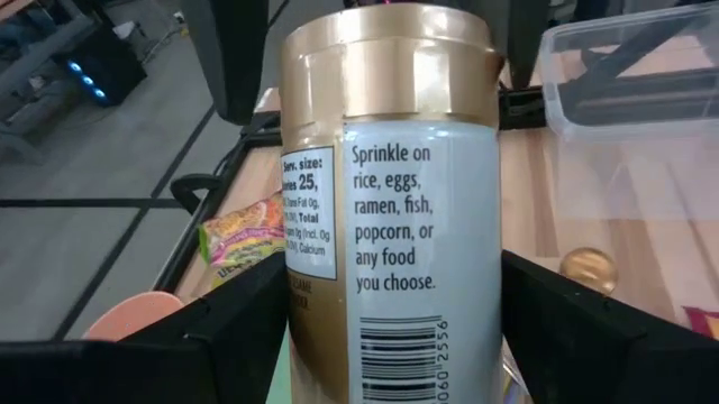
Query: How far away from the viewer does point (48, 30) sit?
Result: 2934 mm
Query: Find which of point (426, 311) and point (98, 141) lies farther from the camera.
Result: point (98, 141)
Query: What's the distance to point (445, 213) from the camera position?
Result: 77 mm
Query: How far is point (185, 72) from me, looking through this camera?
Result: 3223 mm
Query: How far away does point (203, 274) sit from the point where this was shot?
Result: 518 mm
Query: What distance separates point (307, 322) from the camera?
Result: 86 mm
